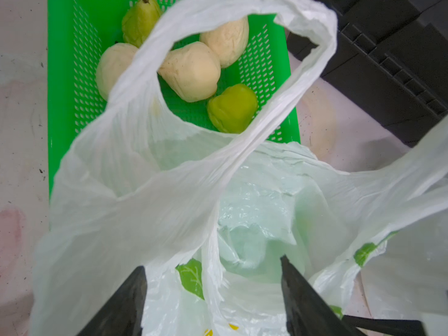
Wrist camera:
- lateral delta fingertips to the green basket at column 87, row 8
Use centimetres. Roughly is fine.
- 15 centimetres left
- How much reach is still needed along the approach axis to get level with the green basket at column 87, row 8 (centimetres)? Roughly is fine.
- 23 centimetres
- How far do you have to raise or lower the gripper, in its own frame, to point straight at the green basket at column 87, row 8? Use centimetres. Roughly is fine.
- 13 centimetres up
